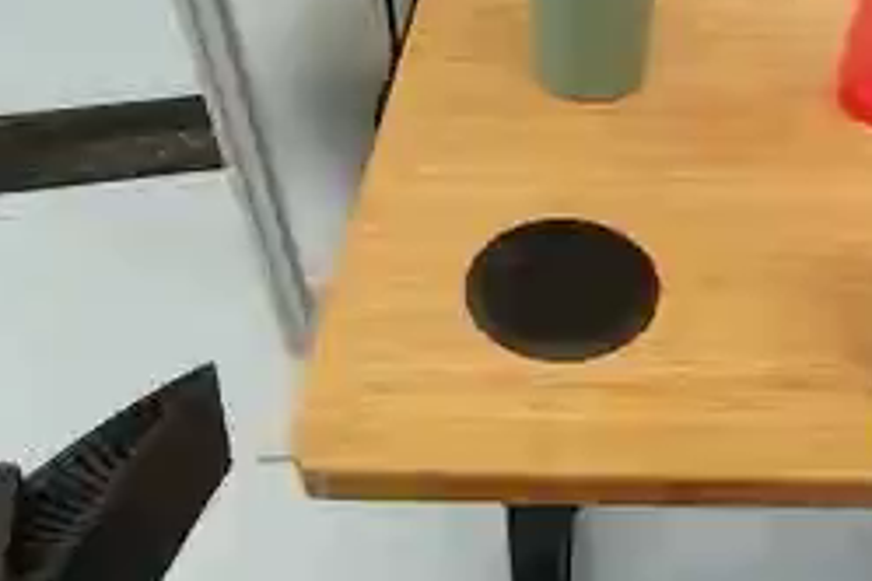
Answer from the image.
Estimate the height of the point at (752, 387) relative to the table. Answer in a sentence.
Its height is 0.0 in.
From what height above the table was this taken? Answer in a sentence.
It's 11.6 in up.
